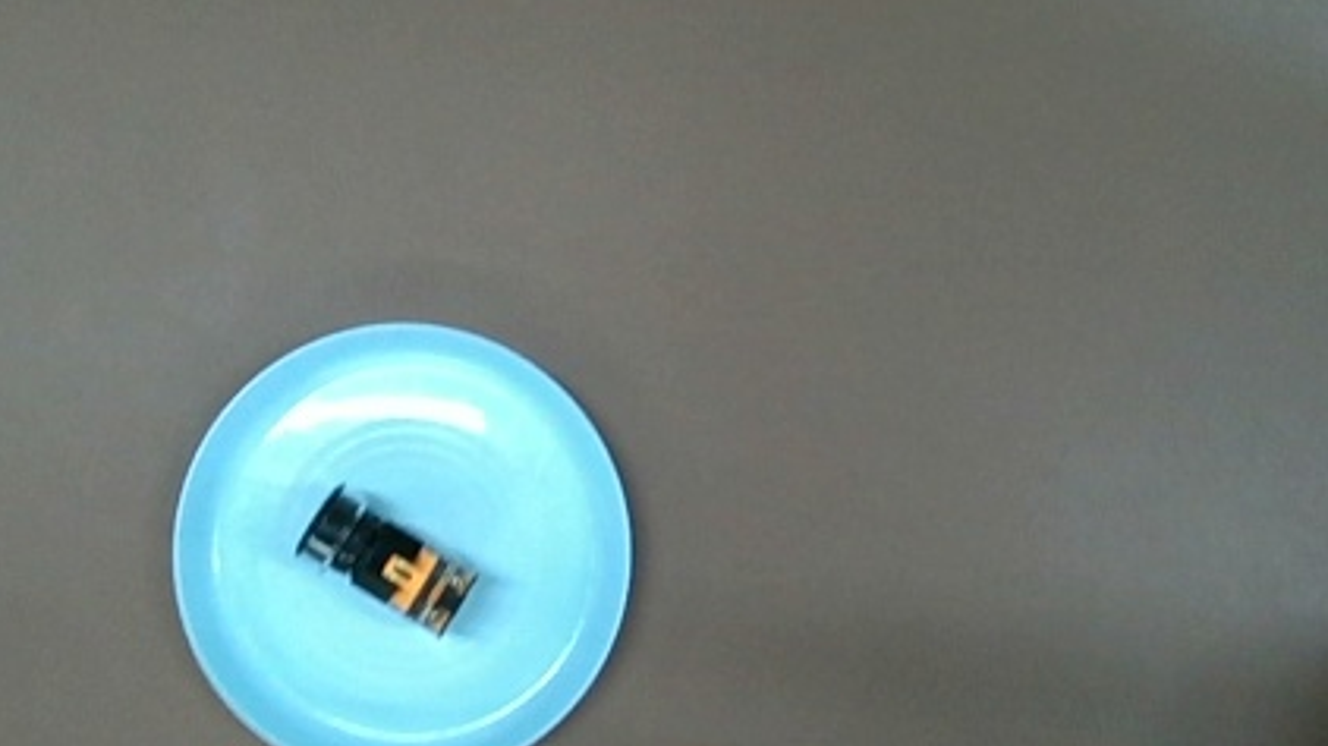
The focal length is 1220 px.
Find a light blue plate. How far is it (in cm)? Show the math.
Pixel: (461, 445)
Endpoints: (174, 553), (630, 553)
Size in pixels = 630 - 174 = 456 px
Real size: about 18.7 cm
Depth = focal length * real size / size in pixels = 1220 * 18.7 / 456 = 50.0 cm
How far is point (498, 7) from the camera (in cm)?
51.3
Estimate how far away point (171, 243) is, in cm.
51.8
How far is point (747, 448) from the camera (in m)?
0.51
